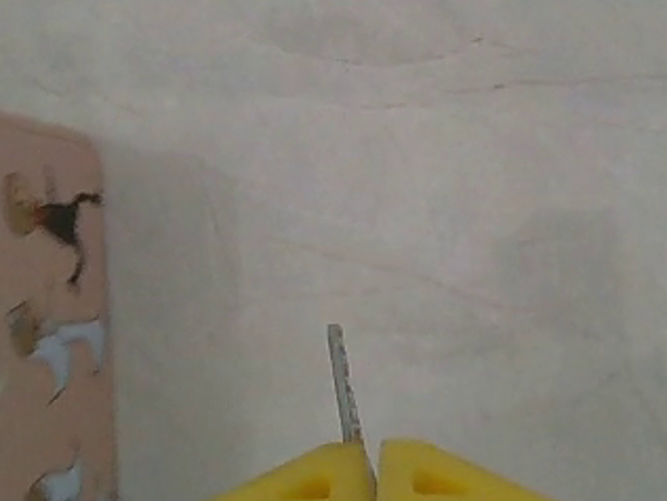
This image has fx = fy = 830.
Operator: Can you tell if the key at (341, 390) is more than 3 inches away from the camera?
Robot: Yes
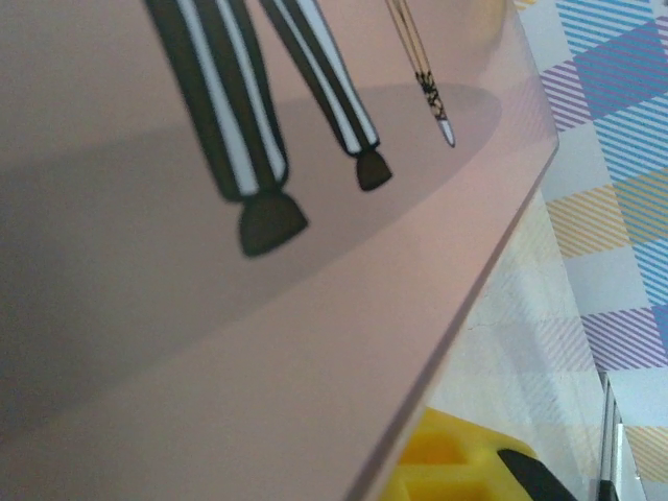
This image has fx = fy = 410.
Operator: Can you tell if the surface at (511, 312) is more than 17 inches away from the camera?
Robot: No
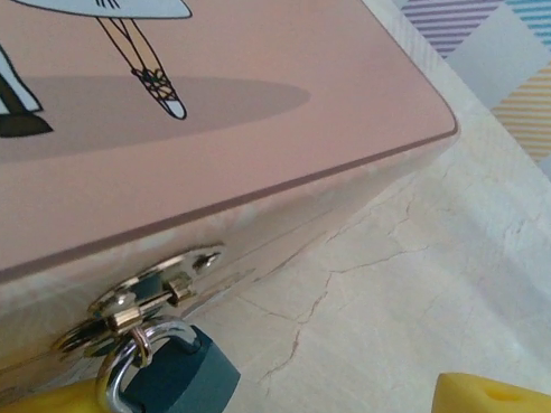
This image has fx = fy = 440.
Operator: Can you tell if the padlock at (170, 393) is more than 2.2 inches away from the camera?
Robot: Yes
